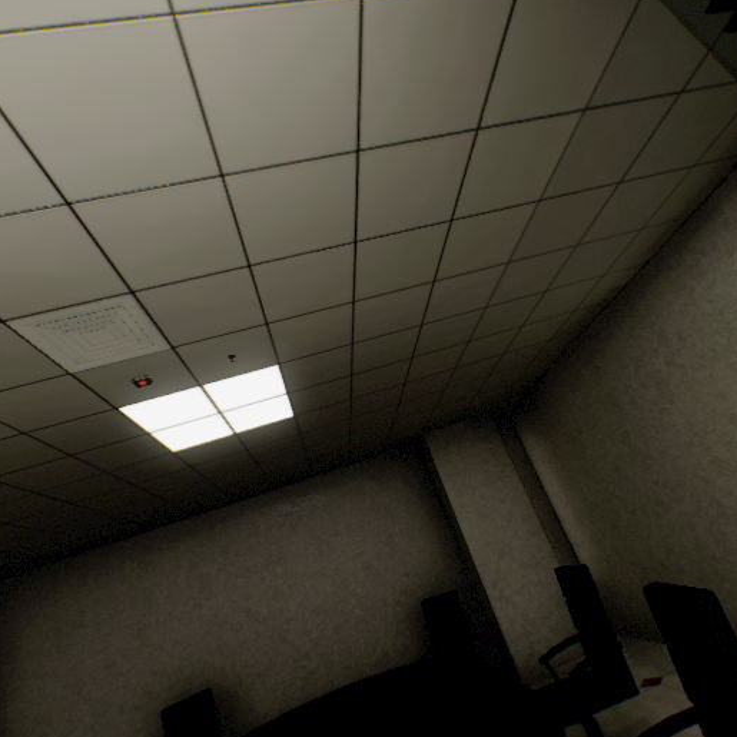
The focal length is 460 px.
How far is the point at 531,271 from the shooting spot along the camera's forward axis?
9.88 feet

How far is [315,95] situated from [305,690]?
5.73 m

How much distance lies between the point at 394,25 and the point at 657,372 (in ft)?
11.2

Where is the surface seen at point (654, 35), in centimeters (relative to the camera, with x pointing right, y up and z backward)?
(107, 124, -170)

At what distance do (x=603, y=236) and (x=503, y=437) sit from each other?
13.0 feet

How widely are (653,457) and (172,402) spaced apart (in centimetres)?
397

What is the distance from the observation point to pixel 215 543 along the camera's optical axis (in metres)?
5.67

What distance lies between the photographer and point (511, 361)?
4.54 meters

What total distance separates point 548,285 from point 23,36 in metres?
3.02

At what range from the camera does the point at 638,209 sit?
2.77 metres

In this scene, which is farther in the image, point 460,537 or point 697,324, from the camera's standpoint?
point 460,537

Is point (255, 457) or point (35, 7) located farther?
point (255, 457)

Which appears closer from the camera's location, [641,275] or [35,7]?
[35,7]

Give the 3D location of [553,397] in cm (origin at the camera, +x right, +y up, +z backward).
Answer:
(217, -35, -529)

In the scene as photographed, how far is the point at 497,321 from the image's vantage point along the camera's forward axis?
3548 millimetres

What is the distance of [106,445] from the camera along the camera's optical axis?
324 cm

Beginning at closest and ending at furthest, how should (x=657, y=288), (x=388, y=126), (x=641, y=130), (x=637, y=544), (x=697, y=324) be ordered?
(x=388, y=126)
(x=641, y=130)
(x=697, y=324)
(x=657, y=288)
(x=637, y=544)

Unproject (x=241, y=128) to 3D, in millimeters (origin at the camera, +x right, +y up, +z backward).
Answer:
(-409, 774, -1522)

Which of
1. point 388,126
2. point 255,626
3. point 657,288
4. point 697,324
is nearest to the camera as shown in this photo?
point 388,126

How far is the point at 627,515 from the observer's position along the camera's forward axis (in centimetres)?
453

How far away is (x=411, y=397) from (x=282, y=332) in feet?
6.83

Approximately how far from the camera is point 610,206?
2633 millimetres

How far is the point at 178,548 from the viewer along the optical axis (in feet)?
18.4
